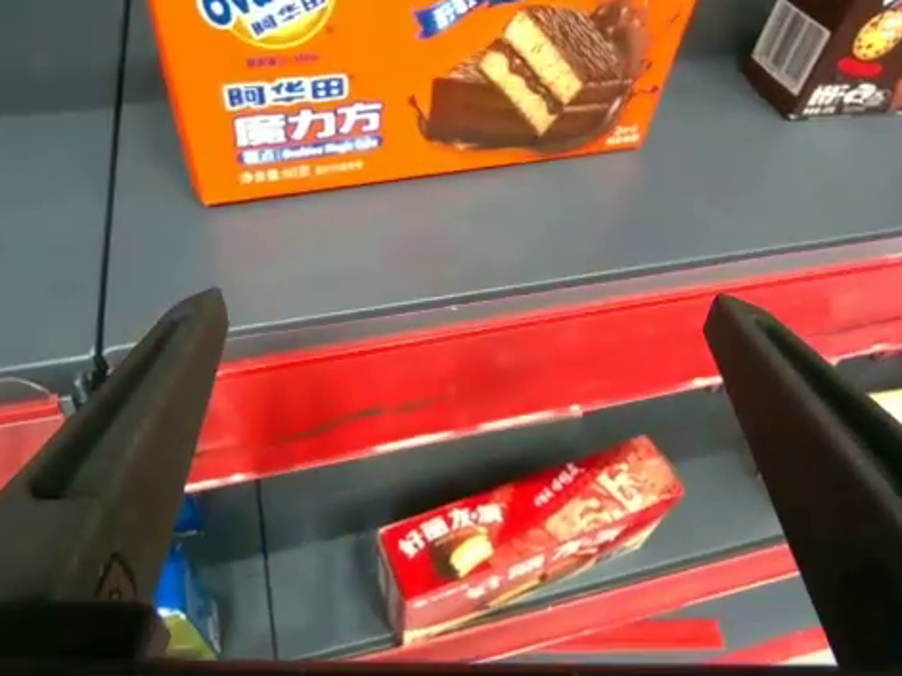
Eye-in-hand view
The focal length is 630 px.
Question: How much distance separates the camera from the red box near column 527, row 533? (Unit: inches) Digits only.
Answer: 18.5

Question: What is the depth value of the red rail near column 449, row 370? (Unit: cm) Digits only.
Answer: 20.8

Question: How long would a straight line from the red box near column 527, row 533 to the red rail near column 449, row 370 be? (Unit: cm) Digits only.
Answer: 30.5

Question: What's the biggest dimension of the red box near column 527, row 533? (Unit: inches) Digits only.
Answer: 9.4

